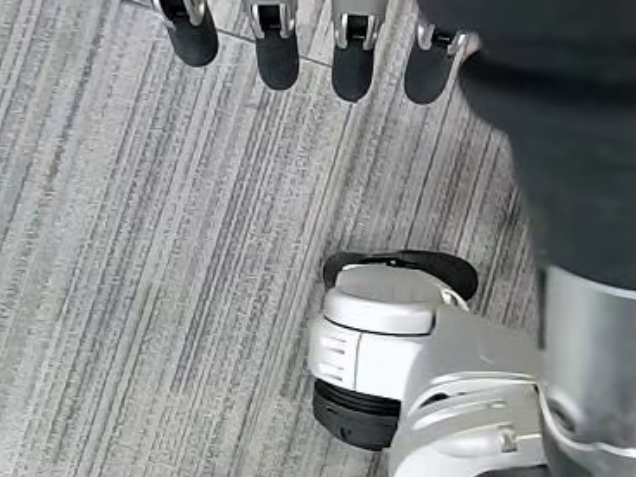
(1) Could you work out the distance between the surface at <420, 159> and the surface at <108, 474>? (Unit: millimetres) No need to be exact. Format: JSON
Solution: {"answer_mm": 512}
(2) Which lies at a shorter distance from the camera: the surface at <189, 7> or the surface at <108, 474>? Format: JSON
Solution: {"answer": "surface at <189, 7>"}
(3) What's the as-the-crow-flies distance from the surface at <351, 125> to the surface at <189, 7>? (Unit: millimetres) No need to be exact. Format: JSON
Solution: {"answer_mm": 506}
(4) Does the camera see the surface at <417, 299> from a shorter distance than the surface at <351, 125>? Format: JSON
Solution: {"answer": true}
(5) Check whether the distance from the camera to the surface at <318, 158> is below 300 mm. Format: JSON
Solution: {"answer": false}
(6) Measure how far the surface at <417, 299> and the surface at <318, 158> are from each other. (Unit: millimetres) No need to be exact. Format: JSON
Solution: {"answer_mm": 344}
